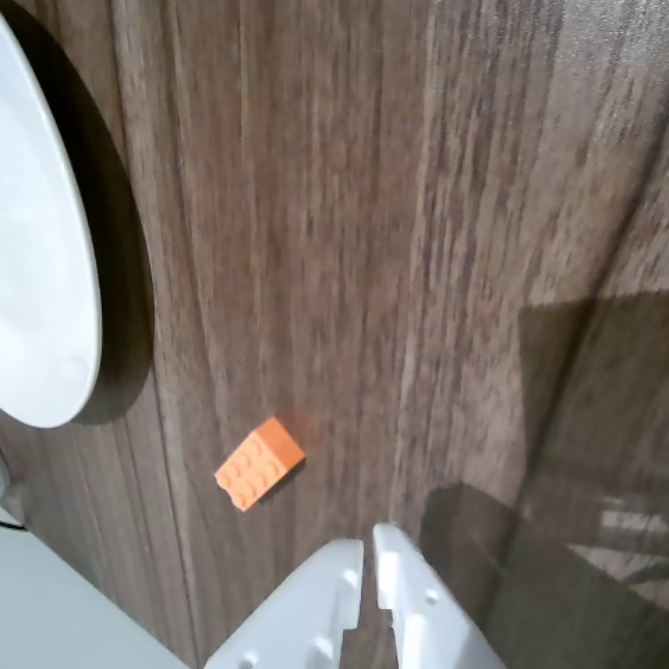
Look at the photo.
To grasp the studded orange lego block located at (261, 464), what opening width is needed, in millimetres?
17 mm

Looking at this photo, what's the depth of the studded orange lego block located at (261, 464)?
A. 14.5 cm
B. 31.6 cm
A

